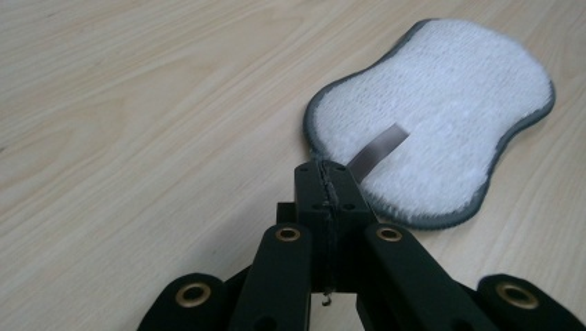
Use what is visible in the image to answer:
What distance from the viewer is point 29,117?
15.4 centimetres

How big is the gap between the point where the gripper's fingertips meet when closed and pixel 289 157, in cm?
4.6

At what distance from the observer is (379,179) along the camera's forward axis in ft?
0.46

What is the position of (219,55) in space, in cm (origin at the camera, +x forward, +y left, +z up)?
(18.9, 4.7, 7.0)

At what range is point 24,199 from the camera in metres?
0.13

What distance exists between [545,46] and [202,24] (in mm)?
256

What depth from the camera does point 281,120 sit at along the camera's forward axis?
168 millimetres

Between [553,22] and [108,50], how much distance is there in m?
0.34

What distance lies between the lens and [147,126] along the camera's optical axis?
6.21 inches

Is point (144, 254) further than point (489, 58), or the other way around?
point (489, 58)

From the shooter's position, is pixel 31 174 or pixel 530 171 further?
pixel 530 171

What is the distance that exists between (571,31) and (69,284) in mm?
372

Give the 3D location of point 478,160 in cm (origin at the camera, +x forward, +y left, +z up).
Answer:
(14.7, -9.2, 0.3)

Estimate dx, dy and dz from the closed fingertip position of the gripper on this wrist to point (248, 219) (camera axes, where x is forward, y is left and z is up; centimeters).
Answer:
(2.5, 3.0, -1.8)

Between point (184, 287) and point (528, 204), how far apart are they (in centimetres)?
17.6

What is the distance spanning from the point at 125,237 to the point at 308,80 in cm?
13.1

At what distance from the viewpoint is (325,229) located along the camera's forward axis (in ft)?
0.26

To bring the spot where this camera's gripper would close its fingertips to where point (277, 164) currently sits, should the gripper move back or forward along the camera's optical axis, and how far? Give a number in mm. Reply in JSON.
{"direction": "forward", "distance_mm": 41}

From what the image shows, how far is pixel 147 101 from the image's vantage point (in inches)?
6.53

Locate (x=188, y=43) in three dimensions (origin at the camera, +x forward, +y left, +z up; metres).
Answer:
(0.192, 0.067, 0.079)

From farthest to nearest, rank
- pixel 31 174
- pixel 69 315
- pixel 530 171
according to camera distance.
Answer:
1. pixel 530 171
2. pixel 31 174
3. pixel 69 315

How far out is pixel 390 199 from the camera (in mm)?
137

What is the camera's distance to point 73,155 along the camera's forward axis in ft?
0.48

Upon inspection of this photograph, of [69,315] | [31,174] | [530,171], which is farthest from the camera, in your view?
[530,171]

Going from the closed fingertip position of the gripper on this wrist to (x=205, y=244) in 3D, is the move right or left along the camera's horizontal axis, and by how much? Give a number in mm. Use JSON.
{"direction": "left", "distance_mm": 48}

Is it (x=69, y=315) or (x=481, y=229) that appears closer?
(x=69, y=315)

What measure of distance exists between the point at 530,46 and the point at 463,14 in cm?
5.5
